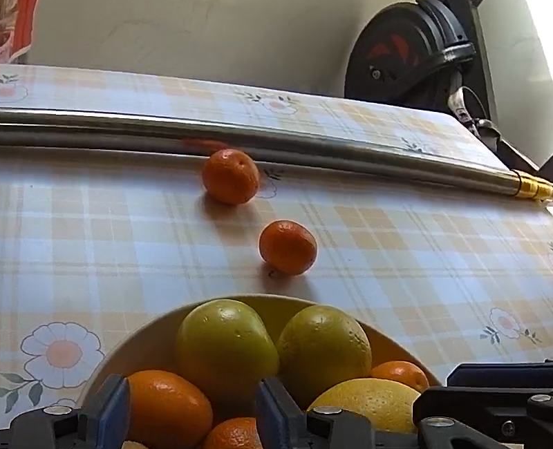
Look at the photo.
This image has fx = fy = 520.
**Question:** What's the camera depth reading for the spot at pixel (x=193, y=25) (cm)?
**Answer:** 142.6 cm

**Question:** Find the distance between the spot at pixel (x=165, y=34) and the camera. Measure in cm.
**Answer:** 141.1 cm

**Question:** So how far away from us is the spot at pixel (x=184, y=191) in this picture (cm)?
**Answer:** 35.6 cm

**Question:** depth from camera for the cream bowl at (x=124, y=358)
Measure in cm.
**Answer:** 20.4 cm

**Question:** Let me know the depth of the steel pole at (x=62, y=132). Measure in cm.
**Answer:** 33.5 cm

**Question:** The spot at pixel (x=64, y=61) and the spot at pixel (x=476, y=291): which one is nearer to the camera?
**Answer:** the spot at pixel (x=476, y=291)

**Question:** Does the spot at pixel (x=314, y=358) fall at a range of less than 35 cm from the camera?
**Answer:** yep

**Question:** Let me know the depth of the spot at pixel (x=210, y=193). Measure in cm.
**Answer:** 35.1 cm

